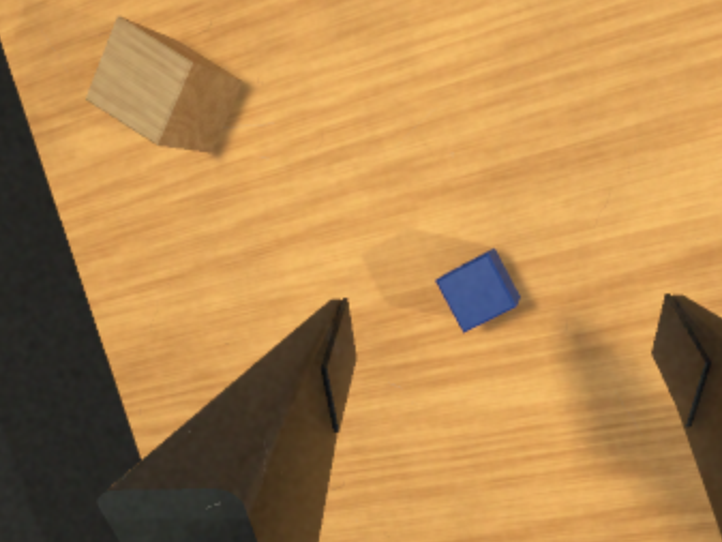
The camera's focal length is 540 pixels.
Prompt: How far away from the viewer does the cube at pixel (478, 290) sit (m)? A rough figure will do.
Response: around 0.24 metres

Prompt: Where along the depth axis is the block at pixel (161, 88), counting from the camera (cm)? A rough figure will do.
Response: around 26 centimetres

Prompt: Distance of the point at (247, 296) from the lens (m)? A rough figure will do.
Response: around 0.31 metres

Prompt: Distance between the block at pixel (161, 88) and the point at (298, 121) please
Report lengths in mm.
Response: around 60 millimetres

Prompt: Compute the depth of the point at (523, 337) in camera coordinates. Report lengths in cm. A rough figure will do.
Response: around 26 centimetres

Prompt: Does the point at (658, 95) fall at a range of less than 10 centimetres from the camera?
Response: no

